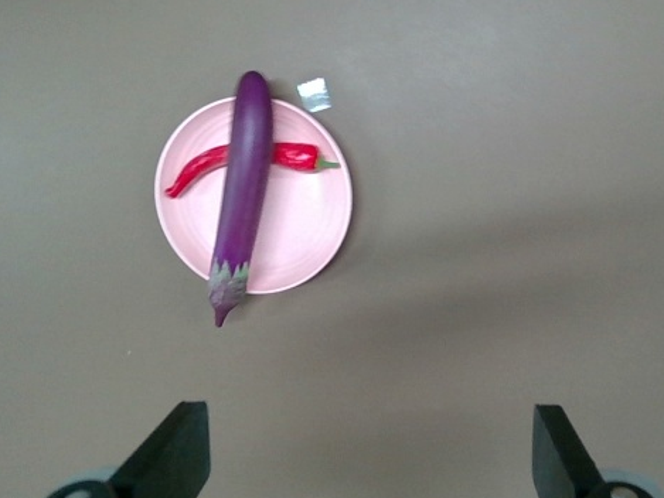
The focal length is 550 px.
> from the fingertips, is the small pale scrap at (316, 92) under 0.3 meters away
no
